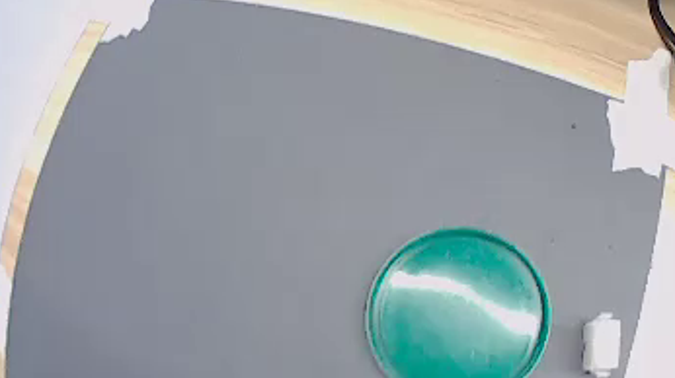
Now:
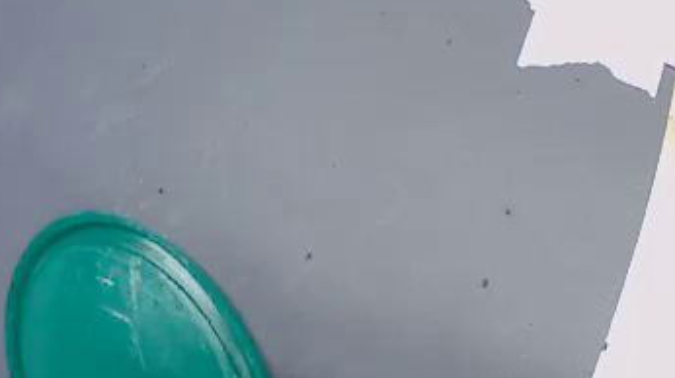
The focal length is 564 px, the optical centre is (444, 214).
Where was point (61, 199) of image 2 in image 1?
[417, 225]
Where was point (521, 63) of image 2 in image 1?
[613, 170]
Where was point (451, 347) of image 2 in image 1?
[601, 270]
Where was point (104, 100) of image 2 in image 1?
[439, 179]
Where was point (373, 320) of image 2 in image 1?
[575, 262]
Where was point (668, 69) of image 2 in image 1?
[664, 166]
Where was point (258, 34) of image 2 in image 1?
[516, 157]
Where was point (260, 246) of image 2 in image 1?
[532, 239]
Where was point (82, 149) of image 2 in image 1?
[429, 201]
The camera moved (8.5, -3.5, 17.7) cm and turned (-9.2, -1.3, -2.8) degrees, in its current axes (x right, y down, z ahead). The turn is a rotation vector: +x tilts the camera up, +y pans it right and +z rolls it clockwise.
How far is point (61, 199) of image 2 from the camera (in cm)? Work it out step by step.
Same point in image 1: (417, 225)
Lens distortion: too large to triangulate
Depth ~ 9.7 cm
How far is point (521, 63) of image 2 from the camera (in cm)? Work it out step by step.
Same point in image 1: (613, 170)
Lens distortion: too large to triangulate
Depth ~ 10.6 cm
